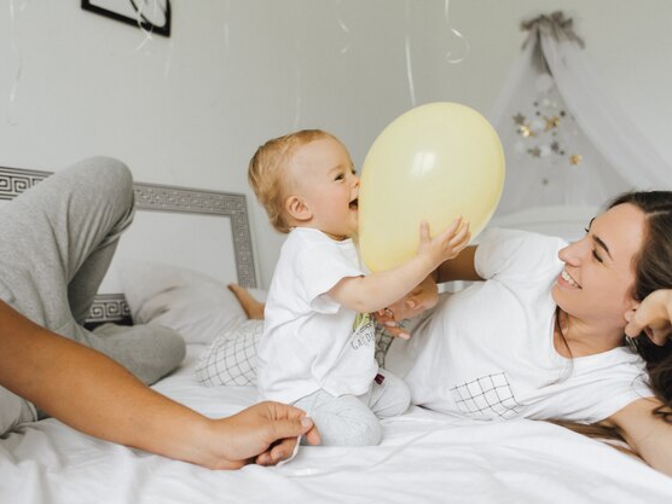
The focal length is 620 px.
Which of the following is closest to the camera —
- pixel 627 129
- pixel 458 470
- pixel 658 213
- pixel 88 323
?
pixel 458 470

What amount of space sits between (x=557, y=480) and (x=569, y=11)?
312 cm

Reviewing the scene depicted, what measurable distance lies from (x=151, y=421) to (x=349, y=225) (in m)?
0.51

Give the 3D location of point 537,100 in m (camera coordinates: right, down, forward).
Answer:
(0.96, -0.72, 2.95)

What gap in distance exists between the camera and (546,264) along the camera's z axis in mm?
1175

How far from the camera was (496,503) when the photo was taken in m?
0.74

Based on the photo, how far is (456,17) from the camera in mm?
3918

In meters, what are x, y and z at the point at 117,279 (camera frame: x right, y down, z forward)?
(-0.77, 0.10, 2.20)

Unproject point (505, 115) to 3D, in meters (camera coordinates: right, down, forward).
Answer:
(0.83, -0.67, 3.02)

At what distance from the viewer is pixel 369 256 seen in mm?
1066

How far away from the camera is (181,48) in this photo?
8.44 ft

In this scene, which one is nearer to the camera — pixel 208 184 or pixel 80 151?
pixel 80 151

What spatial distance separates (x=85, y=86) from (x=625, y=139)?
2.18 m

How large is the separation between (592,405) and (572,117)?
2.10 metres

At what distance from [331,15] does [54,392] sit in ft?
9.44

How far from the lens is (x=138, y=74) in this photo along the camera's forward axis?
2.43m

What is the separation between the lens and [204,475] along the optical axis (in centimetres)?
85

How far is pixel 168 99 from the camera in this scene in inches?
99.5

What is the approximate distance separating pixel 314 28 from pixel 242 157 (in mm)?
881

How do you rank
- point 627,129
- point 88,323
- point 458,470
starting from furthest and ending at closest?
1. point 627,129
2. point 88,323
3. point 458,470

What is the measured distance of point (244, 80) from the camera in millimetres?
2845

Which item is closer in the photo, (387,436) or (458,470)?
(458,470)
